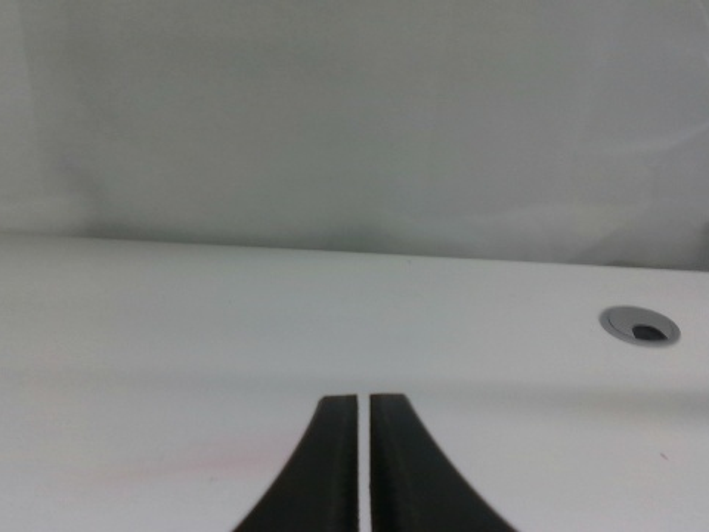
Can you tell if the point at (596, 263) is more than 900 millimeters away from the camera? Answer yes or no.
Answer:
No
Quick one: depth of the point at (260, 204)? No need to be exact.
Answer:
598 millimeters
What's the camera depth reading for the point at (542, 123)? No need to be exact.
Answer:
571 millimeters
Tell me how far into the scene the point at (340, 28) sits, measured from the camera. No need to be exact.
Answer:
528 millimeters
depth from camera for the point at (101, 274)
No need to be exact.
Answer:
541 millimeters
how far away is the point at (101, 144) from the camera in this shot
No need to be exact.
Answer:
570 millimeters
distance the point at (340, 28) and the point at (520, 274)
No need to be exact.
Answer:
253 millimeters
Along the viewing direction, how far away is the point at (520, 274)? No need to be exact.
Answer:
581 millimeters
